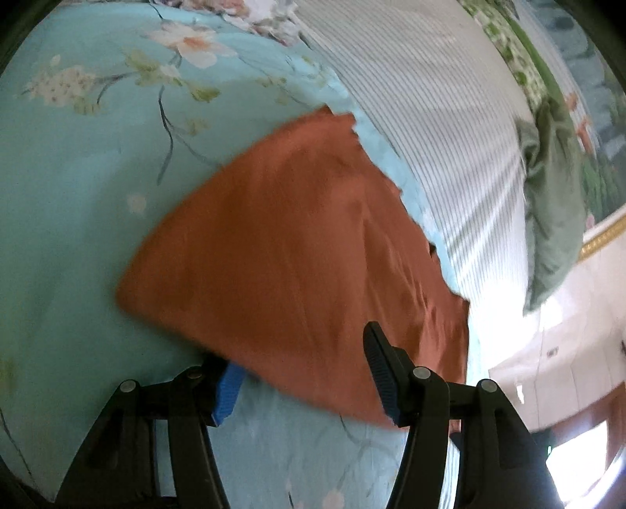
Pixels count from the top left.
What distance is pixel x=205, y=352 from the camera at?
91 mm
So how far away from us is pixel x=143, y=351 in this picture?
72 mm
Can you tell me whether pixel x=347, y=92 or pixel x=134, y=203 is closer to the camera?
pixel x=134, y=203
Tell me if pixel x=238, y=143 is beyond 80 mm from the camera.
yes
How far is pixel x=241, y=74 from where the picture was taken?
172 mm
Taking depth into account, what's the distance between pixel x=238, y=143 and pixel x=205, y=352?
131 mm
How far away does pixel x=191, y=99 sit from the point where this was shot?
124 mm
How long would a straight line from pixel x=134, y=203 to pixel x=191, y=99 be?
96 mm
